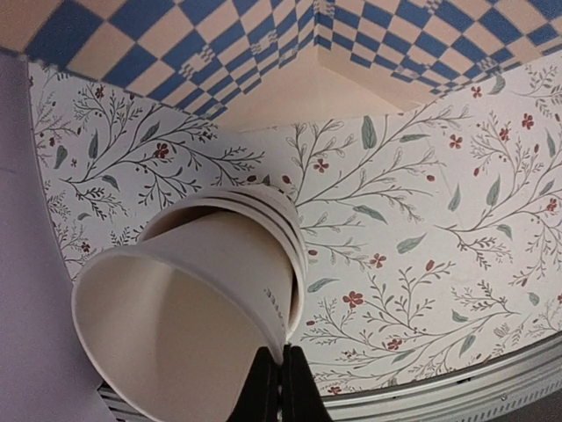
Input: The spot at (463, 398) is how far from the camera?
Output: Approx. 28.8 centimeters
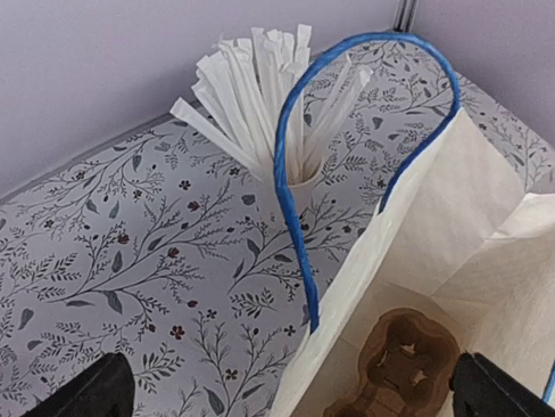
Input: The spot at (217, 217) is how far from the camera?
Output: Approx. 51.3 centimeters
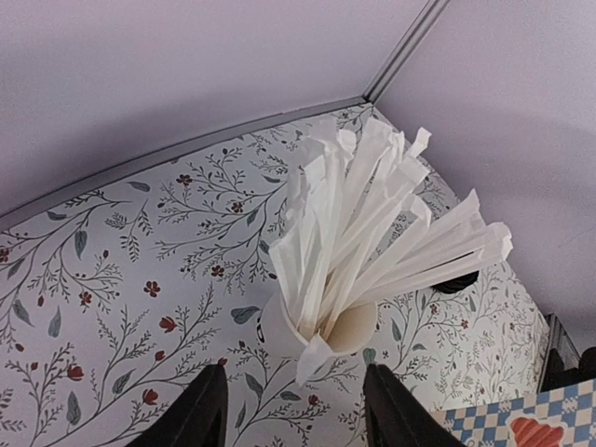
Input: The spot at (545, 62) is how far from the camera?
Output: Approx. 43.2 centimeters
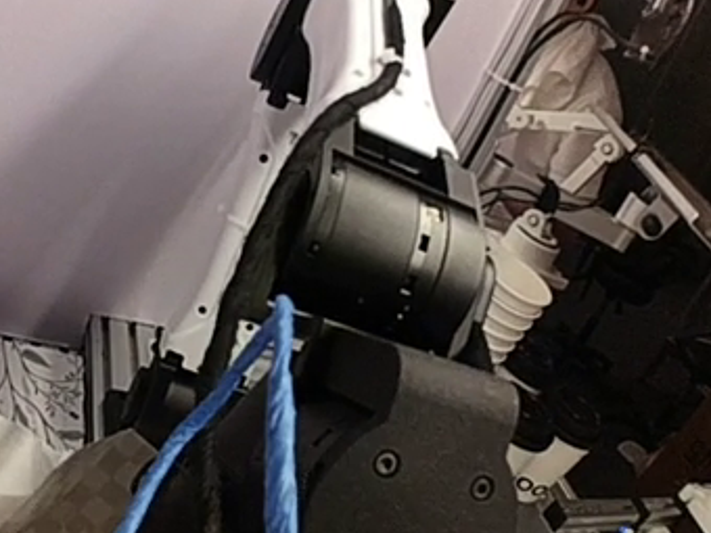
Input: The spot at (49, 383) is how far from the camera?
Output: Approx. 60.1 centimeters
